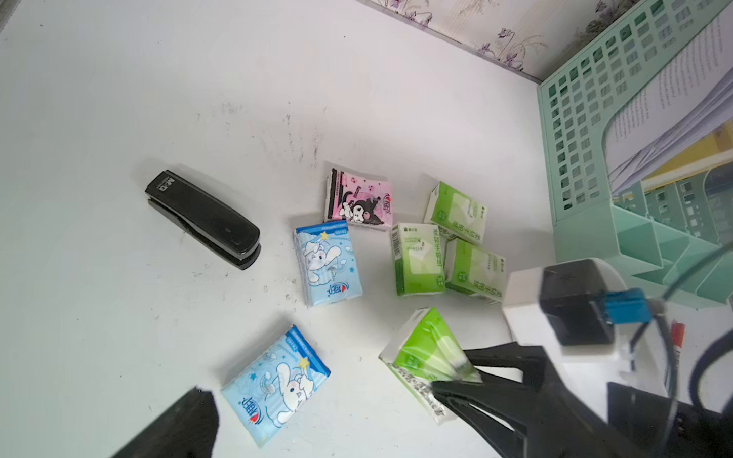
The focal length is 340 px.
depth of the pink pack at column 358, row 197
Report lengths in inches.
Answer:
14 inches
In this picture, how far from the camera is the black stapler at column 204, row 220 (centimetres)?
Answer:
30 centimetres
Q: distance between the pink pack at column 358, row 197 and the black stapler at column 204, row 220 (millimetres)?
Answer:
151 millimetres
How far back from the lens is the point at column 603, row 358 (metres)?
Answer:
0.17 metres
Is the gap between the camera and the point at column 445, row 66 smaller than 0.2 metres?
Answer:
No
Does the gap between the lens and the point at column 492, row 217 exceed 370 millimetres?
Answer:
Yes
